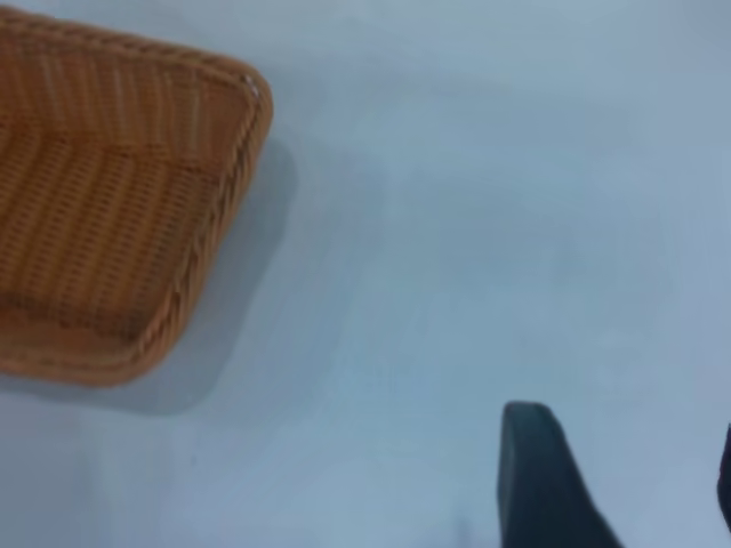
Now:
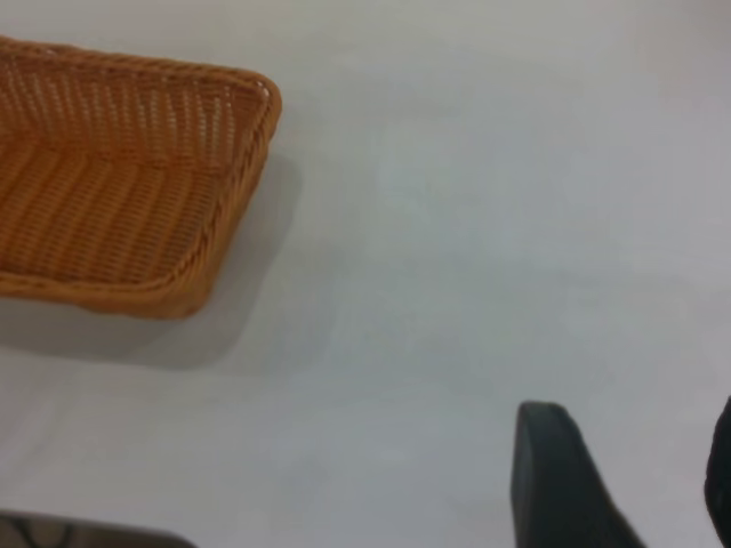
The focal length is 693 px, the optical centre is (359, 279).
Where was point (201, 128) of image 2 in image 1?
[176, 118]
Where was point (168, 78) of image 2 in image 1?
[133, 59]
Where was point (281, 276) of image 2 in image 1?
[270, 303]
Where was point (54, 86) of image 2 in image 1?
out of view
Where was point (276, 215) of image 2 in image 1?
[266, 222]
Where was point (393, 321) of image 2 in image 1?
[396, 366]
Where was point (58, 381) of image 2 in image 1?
[17, 424]
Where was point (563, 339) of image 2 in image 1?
[588, 399]
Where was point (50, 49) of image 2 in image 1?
out of view
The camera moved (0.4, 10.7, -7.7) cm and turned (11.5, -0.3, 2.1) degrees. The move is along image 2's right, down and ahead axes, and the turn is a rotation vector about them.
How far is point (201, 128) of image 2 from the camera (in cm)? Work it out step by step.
Match in image 1: (176, 118)
Lens distortion: small
Without the rotation = (176, 118) rotated by (-11.5, 0.3, -2.1) degrees = (181, 266)
Parallax in y = 266 − 128 = 138 px
Pixels from centre = 266 − 279 = -13 px
Depth = (focal length × move down − pixels from centre × move ahead) / parallax = (693 × 10.7 − (-13) × (-7.7)) / 138 = (7415.1 − 100.1) / 138 = 7315 / 138 = 53.0 cm
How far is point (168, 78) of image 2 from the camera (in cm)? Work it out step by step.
Match in image 1: (133, 59)
Lens distortion: small
Without the rotation = (133, 59) rotated by (-11.5, 0.3, -2.1) degrees = (141, 213)
Parallax in y = 213 − 78 = 135 px
Pixels from centre = 213 − 279 = -66 px
Depth = (focal length × move down − pixels from centre × move ahead) / parallax = (693 × 10.7 − (-66) × (-7.7)) / 135 = (7415.1 − 508.2) / 135 = 6906.9 / 135 = 51.2 cm
